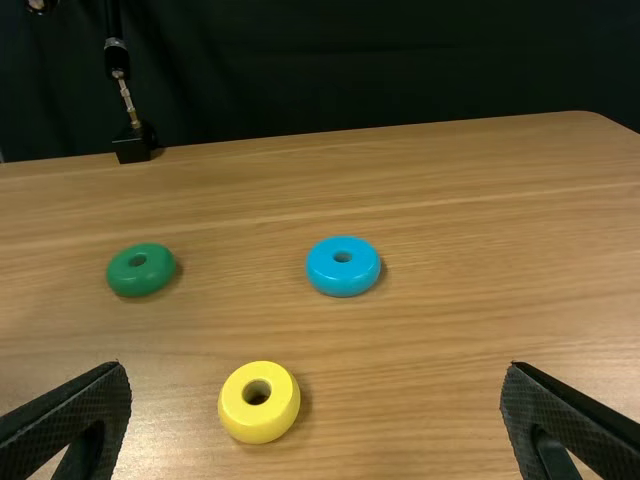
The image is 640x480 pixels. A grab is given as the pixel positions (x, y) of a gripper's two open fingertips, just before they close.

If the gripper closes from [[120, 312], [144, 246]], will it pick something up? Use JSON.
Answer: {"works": true}

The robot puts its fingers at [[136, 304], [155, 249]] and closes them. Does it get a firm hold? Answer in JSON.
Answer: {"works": true}

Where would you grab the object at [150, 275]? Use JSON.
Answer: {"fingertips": [[97, 293], [186, 257]]}

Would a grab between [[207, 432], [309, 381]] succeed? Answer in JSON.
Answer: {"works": true}

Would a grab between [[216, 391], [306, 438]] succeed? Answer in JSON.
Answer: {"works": true}

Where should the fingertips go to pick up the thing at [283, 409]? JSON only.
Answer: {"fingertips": [[204, 430], [315, 389]]}

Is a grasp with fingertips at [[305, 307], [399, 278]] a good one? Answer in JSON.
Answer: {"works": false, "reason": "slips"}

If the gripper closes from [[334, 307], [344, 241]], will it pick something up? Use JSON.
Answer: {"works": true}

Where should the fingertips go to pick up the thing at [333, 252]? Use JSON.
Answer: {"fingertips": [[295, 273], [392, 270]]}

